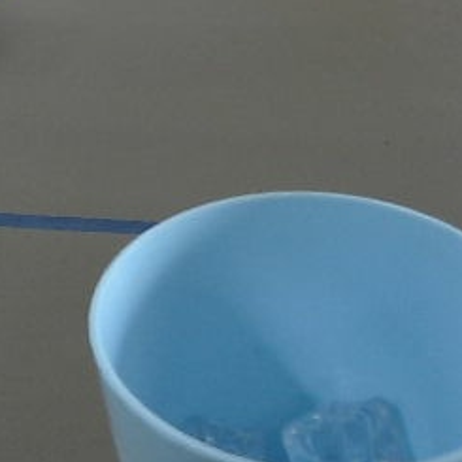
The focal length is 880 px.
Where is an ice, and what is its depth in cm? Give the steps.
Pixel: (342, 436)
Endpoints: (284, 442), (406, 432)
Apparent size = √((406 - 284)² + (442 - 432)²) = 122 px
True size ≈ 2.6 cm
Depth = focal length · true size / apparent size = 880 · 2.6 / 122 = 18.8 cm
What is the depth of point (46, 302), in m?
0.300
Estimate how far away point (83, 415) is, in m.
0.252
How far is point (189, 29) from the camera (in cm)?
53.5
